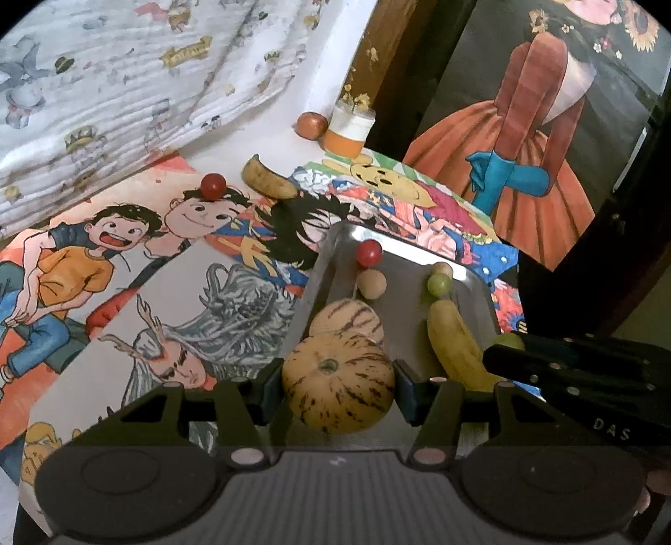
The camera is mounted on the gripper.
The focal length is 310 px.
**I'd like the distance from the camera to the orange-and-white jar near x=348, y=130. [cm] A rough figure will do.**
I'd say 53 cm.

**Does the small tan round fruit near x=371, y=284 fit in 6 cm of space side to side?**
yes

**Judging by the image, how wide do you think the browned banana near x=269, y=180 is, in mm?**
Looks like 32 mm.

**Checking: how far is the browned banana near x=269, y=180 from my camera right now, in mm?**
I'd say 350 mm.

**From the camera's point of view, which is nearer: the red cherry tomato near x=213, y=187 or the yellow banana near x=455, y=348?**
Going with the yellow banana.

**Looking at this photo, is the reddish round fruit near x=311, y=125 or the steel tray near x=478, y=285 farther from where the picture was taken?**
The reddish round fruit.

